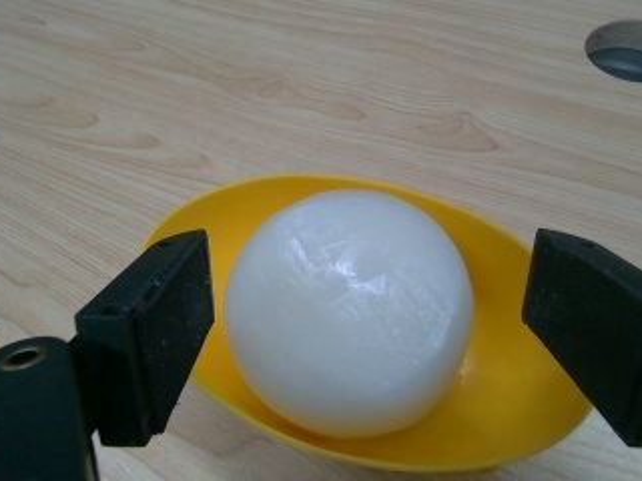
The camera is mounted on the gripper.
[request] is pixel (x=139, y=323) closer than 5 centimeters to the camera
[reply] Nope.
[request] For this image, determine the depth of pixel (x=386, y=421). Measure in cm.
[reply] Approximately 9.9 centimeters.
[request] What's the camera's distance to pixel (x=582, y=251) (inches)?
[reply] Approximately 3.2 inches.
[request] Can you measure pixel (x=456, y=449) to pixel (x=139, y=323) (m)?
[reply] Approximately 0.079 meters.
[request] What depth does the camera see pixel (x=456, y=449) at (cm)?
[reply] Approximately 10.2 centimeters.
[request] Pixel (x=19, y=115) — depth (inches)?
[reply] Approximately 10.6 inches.
